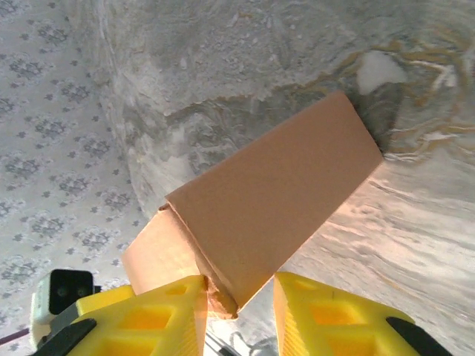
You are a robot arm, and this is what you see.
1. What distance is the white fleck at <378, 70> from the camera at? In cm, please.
13 centimetres.
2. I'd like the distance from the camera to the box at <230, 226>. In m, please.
0.09 metres.
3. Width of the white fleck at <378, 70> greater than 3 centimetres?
No.
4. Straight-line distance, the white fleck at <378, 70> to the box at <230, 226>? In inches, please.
4 inches.
